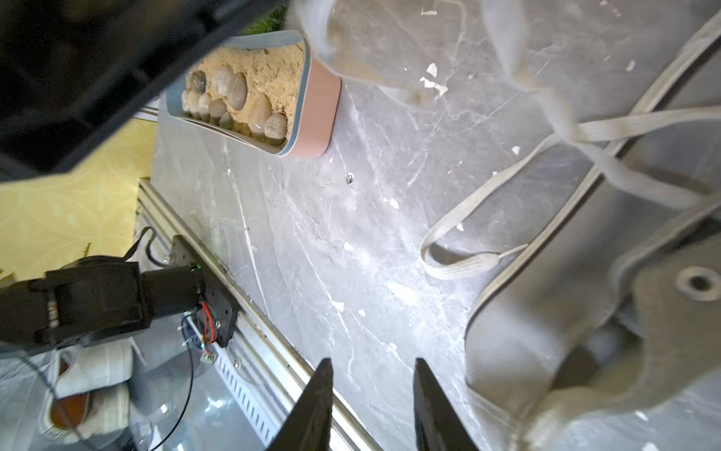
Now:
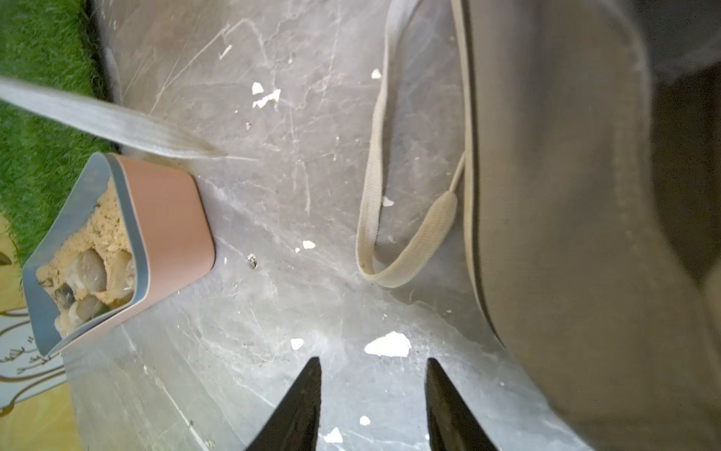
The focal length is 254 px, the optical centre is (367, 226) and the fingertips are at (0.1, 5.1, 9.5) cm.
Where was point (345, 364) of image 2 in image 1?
[370, 280]
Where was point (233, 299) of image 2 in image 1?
[321, 188]
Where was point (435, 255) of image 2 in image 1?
[462, 279]
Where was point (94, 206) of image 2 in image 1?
[262, 48]
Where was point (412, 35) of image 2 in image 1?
[558, 152]
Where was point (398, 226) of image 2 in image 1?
[455, 244]
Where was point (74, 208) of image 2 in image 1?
[249, 40]
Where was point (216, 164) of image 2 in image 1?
[365, 91]
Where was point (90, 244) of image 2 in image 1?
[243, 70]
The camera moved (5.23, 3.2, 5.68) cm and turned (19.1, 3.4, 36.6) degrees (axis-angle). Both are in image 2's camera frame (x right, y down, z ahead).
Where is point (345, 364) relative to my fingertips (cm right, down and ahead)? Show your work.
In image 1: (370, 280)
Lens distortion: small
With the camera's turn undone = (370, 280) rotated by (-19.1, -3.4, -36.6) degrees = (420, 363)
Parallax in x = 420 - 345 = 75 px
Pixels from centre = 420 - 367 = 53 px
Depth = (focal length × move right - pixels from centre × move ahead) / parallax = (254 × 5.23 - 53 × 5.68) / 75 = (1328.42 - 301.04) / 75 = 1027.38 / 75 = 13.7 cm
Right of the camera ≈ -1.2 cm
Down from the camera ≈ 7.0 cm
Offset = (right, down, depth) - fingertips = (-1.2, 7.0, 13.7) - (0.1, 5.1, 9.5) = (-1.3, 1.9, 4.2) cm
Between the fingers? no
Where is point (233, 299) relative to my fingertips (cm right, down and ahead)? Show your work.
In image 1: (321, 188)
Lens distortion: small
With the camera's turn undone = (321, 188) rotated by (-19.1, -3.4, -36.6) degrees = (318, 309)
Parallax in x = 318 - 233 = 85 px
Pixels from centre = 318 - 367 = -49 px
Depth = (focal length × move right - pixels from centre × move ahead) / parallax = (254 × 5.23 - (-49) × 5.68) / 85 = (1328.42 - (-278.32)) / 85 = 1606.74 / 85 = 18.9 cm
Right of the camera ≈ -10.0 cm
Down from the camera ≈ 5.1 cm
Offset = (right, down, depth) - fingertips = (-10.0, 5.1, 18.9) - (0.1, 5.1, 9.5) = (-10.1, 0.0, 9.4) cm
Between the fingers? no
